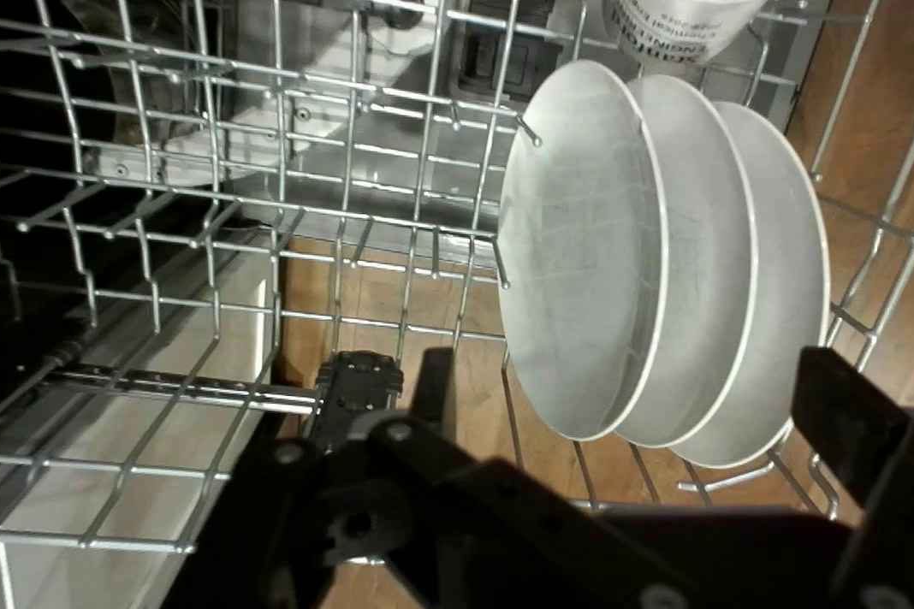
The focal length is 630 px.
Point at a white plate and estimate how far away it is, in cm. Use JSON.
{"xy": [744, 428], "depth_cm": 30.8}
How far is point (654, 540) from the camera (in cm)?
9.0
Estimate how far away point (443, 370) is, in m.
0.141
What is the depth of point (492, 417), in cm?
124.6
